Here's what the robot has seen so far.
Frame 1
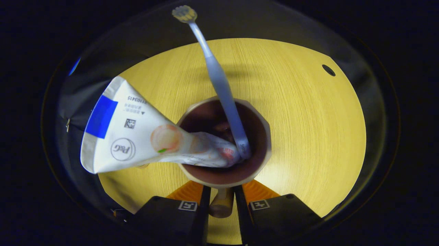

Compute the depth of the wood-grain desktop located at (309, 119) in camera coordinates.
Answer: 163 millimetres.
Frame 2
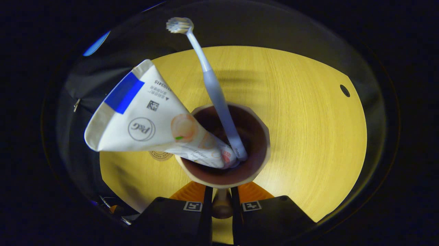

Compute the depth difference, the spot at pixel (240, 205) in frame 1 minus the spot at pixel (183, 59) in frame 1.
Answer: -187 millimetres.
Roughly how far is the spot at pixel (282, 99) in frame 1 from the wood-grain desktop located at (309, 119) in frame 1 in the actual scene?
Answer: 71 millimetres.
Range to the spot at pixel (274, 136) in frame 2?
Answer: 192 millimetres.
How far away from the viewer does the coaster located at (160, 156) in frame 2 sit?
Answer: 227 millimetres.
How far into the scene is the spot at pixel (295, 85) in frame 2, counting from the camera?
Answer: 210 millimetres.
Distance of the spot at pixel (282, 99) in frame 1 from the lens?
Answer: 181 millimetres.
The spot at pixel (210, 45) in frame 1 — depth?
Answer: 252 millimetres.
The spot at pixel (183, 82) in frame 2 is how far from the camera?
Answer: 276 millimetres.
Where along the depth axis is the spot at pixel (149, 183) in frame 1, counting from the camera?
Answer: 186 millimetres.
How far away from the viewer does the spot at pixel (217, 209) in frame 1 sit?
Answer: 70 millimetres.
